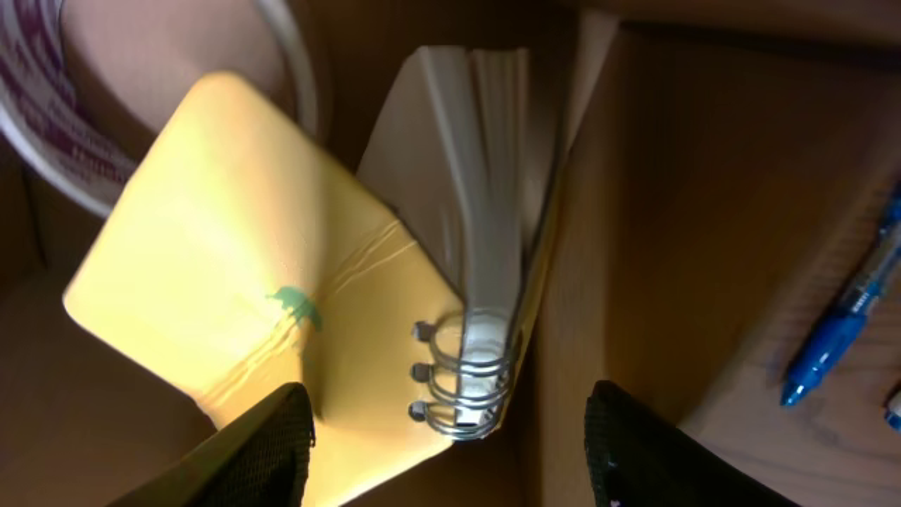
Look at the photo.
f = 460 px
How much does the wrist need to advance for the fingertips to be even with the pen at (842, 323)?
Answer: About 0.087 m.
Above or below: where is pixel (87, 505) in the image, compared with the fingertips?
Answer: Below.
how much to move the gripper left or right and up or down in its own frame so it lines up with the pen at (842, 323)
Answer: Right: 0.163 m / down: 0.033 m.
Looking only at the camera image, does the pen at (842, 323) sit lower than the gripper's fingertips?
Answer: No.
